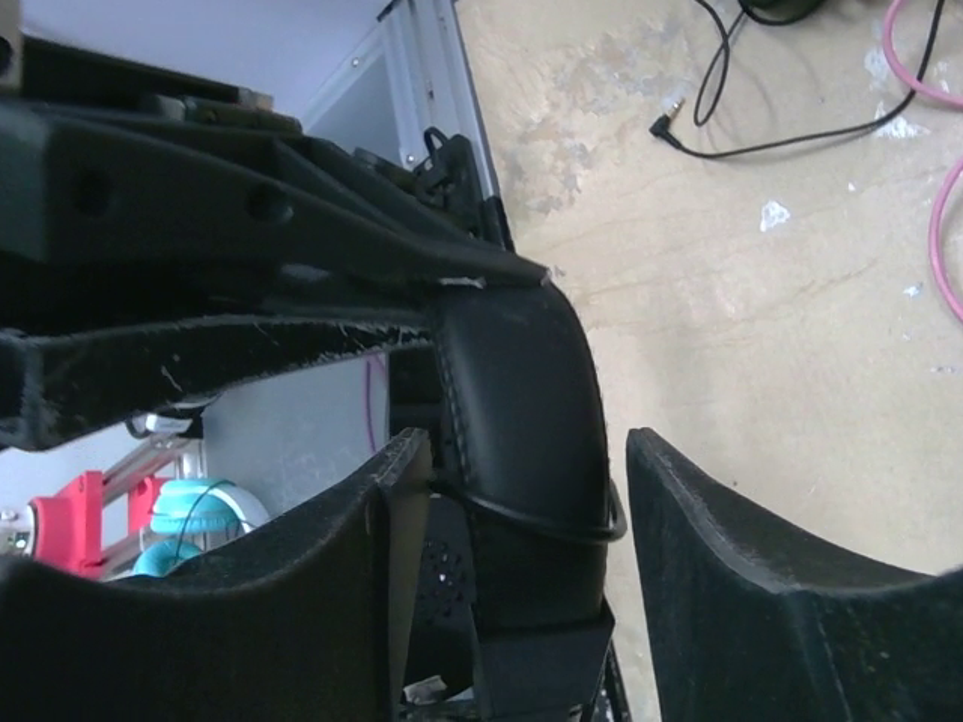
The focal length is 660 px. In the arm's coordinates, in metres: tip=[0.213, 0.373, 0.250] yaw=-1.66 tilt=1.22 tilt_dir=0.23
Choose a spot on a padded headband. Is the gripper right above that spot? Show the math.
Padded headband: at (518, 376)
Where the gripper would land: (528, 438)
Offset right in the picture: about 0.002 m
Offset up in the picture: about 0.013 m
Picture right, in the arm's axes = (cos(yaw), sin(yaw)) = (cos(-1.66), sin(-1.66)) = (-0.089, -0.996)
Picture up, in the arm's axes = (-sin(yaw), cos(yaw)) = (0.996, -0.089)
Move = offset right * picture right + offset up * picture up = 0.002 * (-0.089, -0.996) + 0.013 * (0.996, -0.089) = (0.013, -0.003) m
Target = tip + move = (0.213, 0.373) + (0.013, -0.003) = (0.226, 0.370) m
Length of the move = sqrt(0.013^2 + (-0.003)^2) = 0.013 m
Lined up (within 0.02 m)? 0.013 < 0.02, so yes
